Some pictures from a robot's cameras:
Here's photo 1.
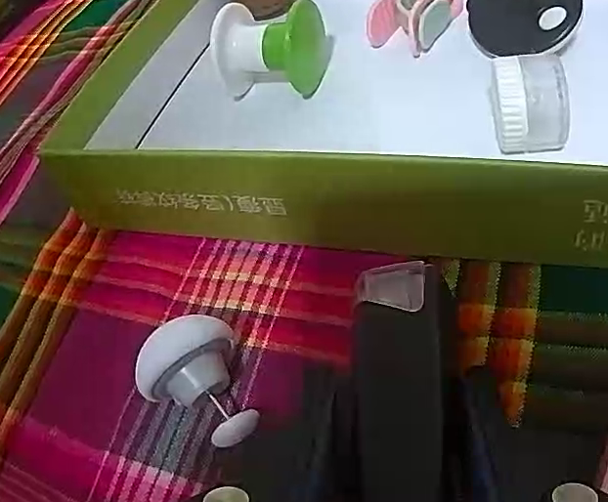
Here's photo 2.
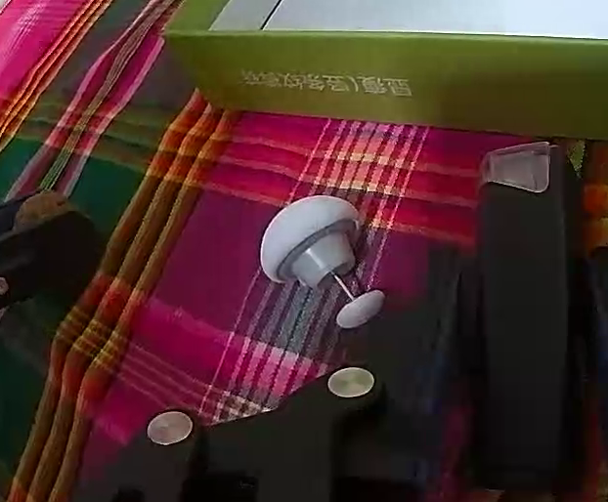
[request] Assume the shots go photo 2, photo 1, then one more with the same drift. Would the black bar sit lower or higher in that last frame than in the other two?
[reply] lower
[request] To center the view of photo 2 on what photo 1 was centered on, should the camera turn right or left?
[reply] right
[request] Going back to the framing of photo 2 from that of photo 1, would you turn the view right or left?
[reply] left
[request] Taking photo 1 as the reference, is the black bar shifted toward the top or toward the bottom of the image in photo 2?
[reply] toward the top
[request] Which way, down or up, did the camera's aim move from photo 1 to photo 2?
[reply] down
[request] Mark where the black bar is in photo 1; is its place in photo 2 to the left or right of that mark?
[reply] right
